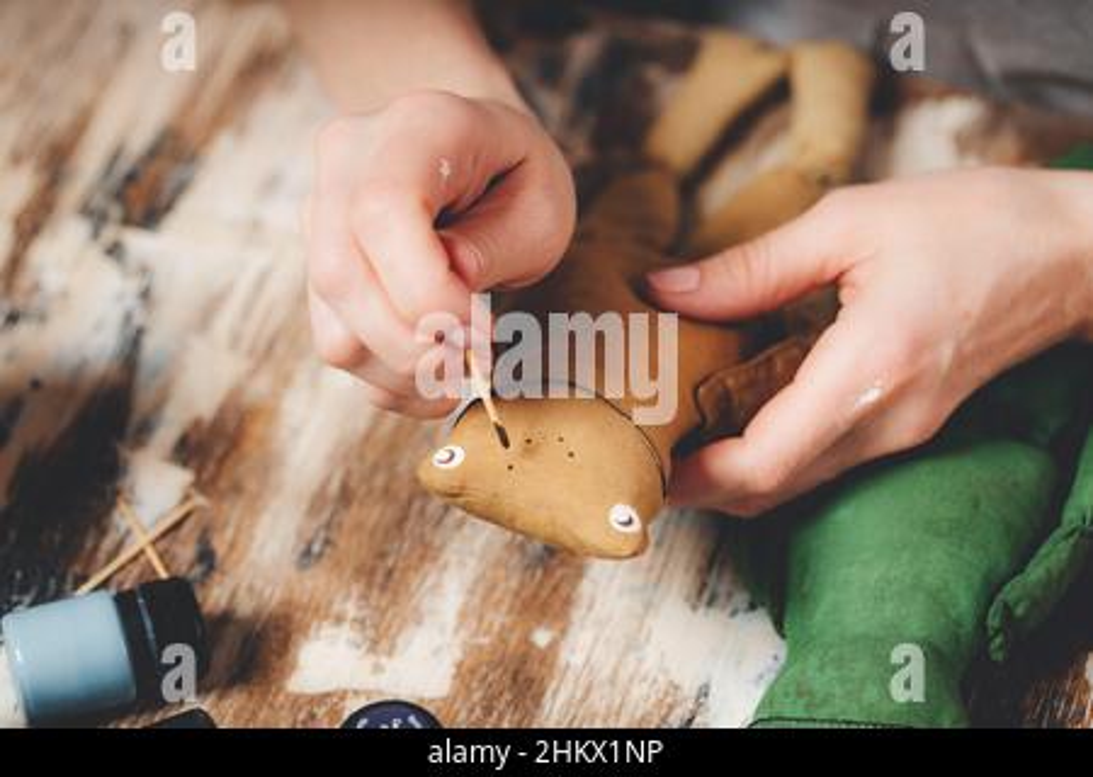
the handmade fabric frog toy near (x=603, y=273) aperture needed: 0.080 m
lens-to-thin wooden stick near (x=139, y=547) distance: 0.709 m
